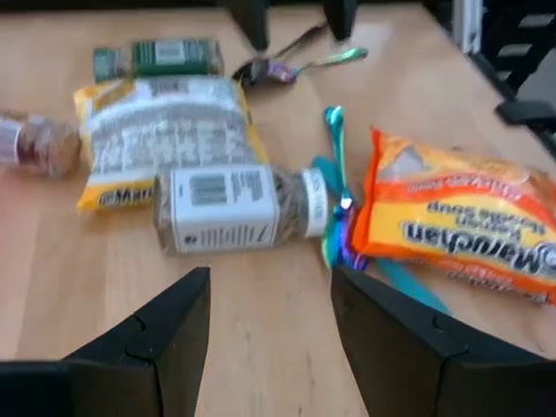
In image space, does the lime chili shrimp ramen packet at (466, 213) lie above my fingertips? Yes.
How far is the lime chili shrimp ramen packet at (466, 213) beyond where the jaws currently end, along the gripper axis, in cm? 12.6 cm.
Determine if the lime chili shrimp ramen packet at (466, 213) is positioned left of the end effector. No.
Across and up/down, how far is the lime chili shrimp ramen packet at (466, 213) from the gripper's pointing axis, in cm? Right by 13.7 cm, then down by 2.6 cm.
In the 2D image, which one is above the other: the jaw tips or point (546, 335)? The jaw tips.
